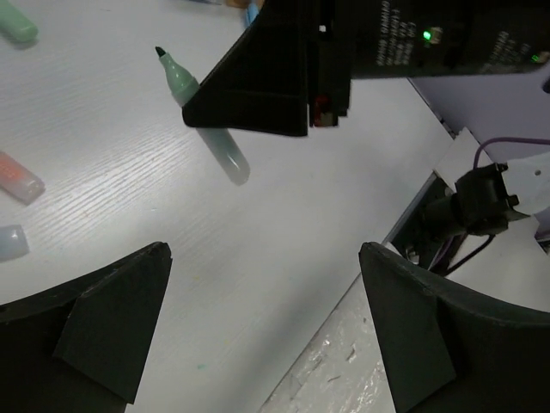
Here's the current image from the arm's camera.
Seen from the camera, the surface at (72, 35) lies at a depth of 36.4 cm.
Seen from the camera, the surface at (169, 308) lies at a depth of 32.4 cm.
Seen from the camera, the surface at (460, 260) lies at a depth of 56.4 cm.
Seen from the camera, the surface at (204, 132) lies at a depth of 24.8 cm.
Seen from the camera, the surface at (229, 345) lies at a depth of 34.2 cm.
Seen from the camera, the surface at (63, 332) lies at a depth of 7.7 cm.
